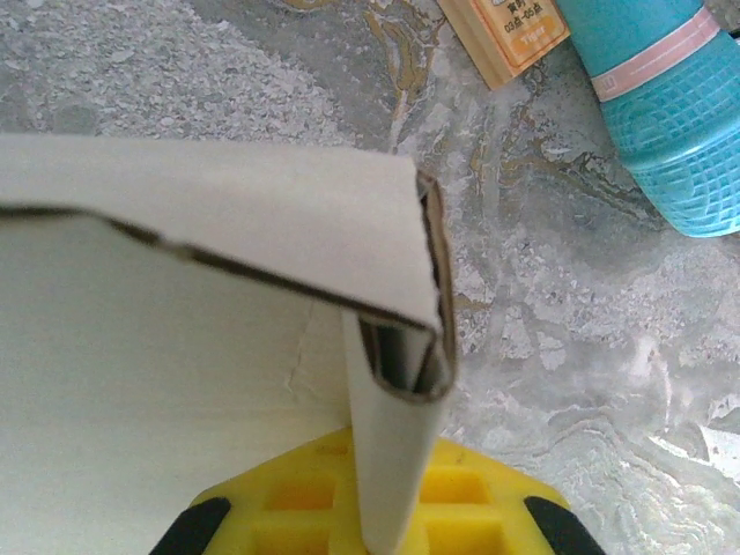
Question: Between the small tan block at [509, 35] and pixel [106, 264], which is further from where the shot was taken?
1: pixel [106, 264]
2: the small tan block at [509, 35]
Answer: 2

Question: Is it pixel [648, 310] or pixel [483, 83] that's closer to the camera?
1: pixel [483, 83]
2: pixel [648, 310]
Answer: 1

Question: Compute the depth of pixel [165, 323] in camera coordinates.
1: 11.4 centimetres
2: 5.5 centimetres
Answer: 1

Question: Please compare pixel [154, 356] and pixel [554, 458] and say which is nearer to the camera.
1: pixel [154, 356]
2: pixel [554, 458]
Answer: 1

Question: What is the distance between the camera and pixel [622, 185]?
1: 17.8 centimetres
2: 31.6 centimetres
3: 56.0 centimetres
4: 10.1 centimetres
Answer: 1

